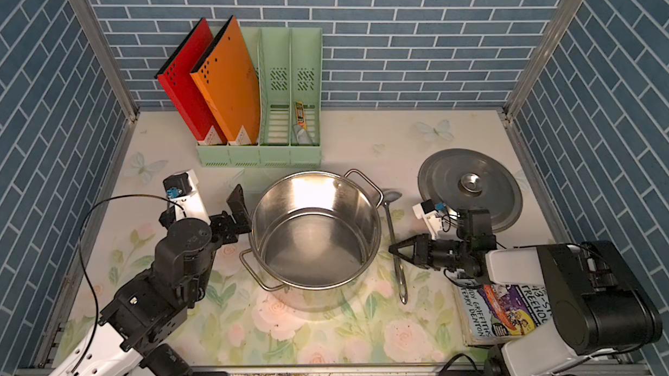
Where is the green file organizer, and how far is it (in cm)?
(290, 64), 112.5 cm
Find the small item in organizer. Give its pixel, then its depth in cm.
(303, 135), 114.7 cm
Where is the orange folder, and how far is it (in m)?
(227, 77), 0.909 m
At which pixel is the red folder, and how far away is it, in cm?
(176, 74), 90.6 cm
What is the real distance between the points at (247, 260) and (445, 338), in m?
0.44
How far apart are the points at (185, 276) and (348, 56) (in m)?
0.77
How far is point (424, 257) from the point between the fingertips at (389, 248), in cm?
10.8
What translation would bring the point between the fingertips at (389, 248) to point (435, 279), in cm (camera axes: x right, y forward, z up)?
10.1, -0.8, -6.6
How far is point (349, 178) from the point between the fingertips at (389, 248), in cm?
19.3
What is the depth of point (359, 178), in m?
0.86
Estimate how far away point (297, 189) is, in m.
0.79
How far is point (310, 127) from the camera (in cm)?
118.6
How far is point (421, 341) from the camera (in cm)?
81.6
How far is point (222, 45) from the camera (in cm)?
92.9
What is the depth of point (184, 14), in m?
1.01
